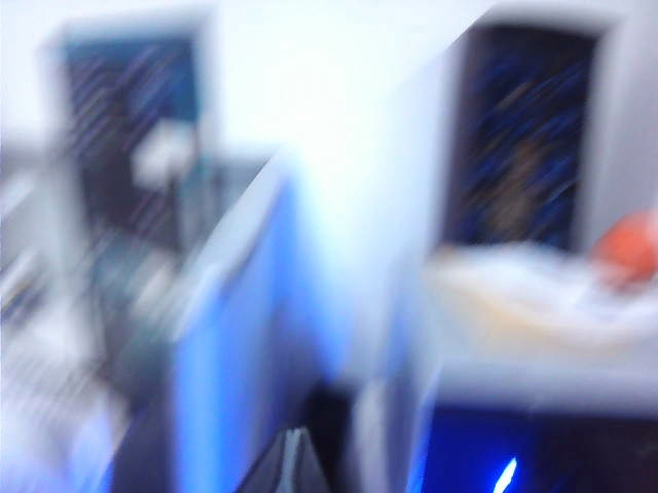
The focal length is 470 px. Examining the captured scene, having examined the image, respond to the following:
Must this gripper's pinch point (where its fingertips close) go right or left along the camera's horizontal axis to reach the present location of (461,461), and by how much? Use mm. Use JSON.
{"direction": "right", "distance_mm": 106}

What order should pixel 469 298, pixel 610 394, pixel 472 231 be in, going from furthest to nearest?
pixel 472 231 → pixel 469 298 → pixel 610 394

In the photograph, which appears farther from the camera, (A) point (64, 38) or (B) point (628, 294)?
(A) point (64, 38)

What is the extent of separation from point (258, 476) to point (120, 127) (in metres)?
0.887

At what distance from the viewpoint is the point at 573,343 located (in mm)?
423

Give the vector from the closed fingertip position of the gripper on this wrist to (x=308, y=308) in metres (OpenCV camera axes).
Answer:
(-0.050, 0.087, 0.858)

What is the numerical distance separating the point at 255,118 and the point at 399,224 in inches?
13.29

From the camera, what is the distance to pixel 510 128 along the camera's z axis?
31.23 inches

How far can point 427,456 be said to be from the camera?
0.362 m

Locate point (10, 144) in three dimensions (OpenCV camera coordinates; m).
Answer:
(-0.582, -0.184, 0.832)

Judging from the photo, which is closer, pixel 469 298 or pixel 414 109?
pixel 469 298

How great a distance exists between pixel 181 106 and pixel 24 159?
0.288m

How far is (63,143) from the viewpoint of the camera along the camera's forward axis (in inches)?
32.85

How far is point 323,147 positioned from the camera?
874 mm

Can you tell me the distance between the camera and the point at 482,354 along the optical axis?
1.285 ft

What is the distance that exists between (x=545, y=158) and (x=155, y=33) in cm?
70.3

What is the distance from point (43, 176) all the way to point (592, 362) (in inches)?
34.29

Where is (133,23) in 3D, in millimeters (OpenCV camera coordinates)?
(-353, -388, 810)

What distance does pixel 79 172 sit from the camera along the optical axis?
0.824 meters

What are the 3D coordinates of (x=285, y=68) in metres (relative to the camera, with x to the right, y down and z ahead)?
(-0.094, -0.320, 0.836)

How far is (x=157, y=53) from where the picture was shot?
0.822m

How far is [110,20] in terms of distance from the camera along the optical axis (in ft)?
2.652

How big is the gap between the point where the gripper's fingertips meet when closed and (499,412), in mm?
308

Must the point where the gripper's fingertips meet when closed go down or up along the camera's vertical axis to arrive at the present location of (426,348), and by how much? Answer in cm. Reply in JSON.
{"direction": "down", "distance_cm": 4.8}

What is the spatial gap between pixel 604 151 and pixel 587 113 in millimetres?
134

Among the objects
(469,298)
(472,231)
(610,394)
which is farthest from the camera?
(472,231)
